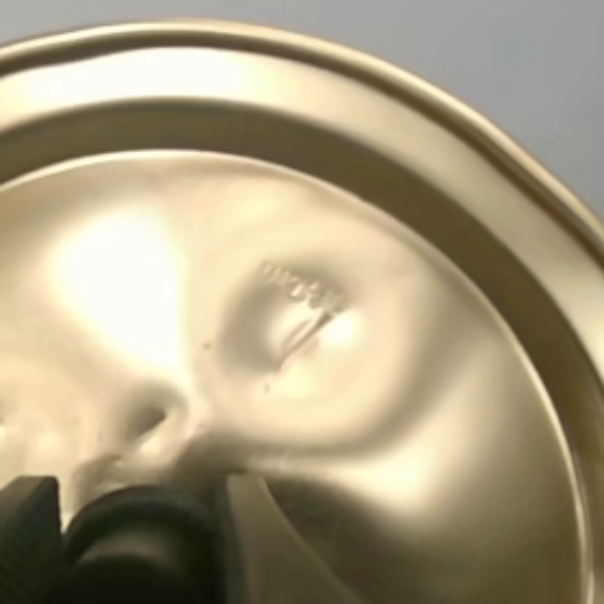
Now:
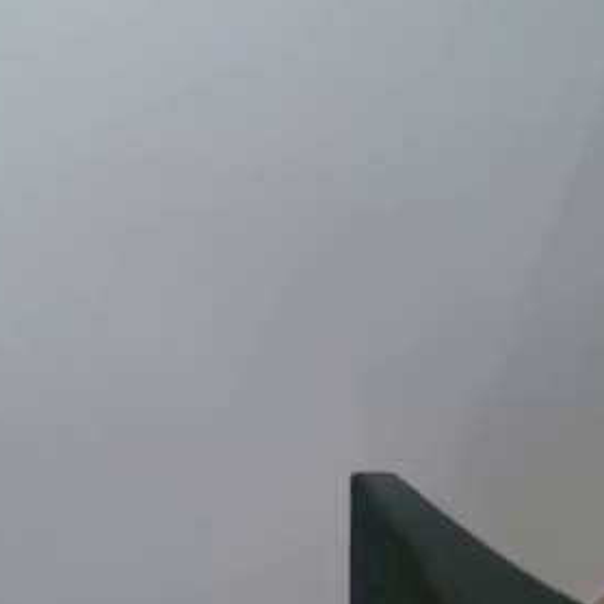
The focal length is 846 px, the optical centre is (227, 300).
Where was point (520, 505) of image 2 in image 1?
out of view
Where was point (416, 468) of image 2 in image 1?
hidden
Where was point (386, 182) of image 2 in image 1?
[575, 153]
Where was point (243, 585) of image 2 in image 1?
out of view
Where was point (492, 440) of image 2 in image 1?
out of view
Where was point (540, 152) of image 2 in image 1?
out of view
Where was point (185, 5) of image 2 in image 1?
out of view
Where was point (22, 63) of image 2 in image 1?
out of view
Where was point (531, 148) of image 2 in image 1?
out of view
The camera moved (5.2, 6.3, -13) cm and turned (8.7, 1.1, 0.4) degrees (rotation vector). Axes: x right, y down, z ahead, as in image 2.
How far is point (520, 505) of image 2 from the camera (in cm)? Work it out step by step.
In image 1: out of view, so can't triangulate
Depth ≈ 62.1 cm
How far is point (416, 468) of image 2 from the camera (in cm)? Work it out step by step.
In image 1: hidden, so can't triangulate
Depth ≈ 58.6 cm
